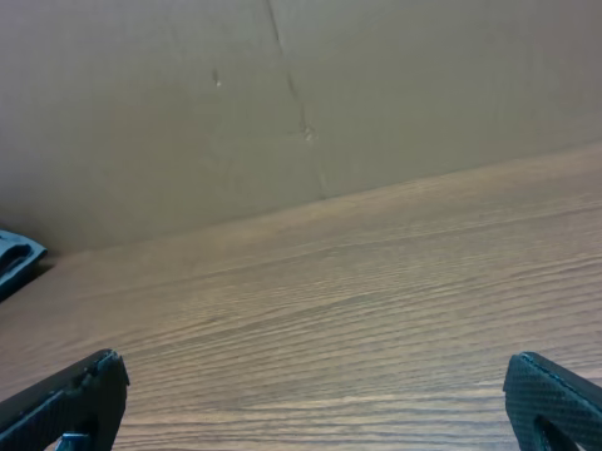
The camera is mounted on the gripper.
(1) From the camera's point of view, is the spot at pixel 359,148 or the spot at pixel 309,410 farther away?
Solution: spot at pixel 359,148
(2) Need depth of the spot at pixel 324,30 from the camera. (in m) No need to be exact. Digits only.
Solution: 0.52
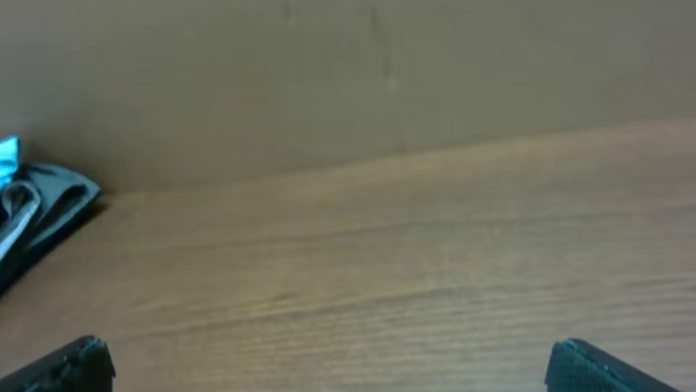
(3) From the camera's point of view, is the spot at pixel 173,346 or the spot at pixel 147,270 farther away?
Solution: spot at pixel 147,270
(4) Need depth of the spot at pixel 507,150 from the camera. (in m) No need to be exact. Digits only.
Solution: 0.58
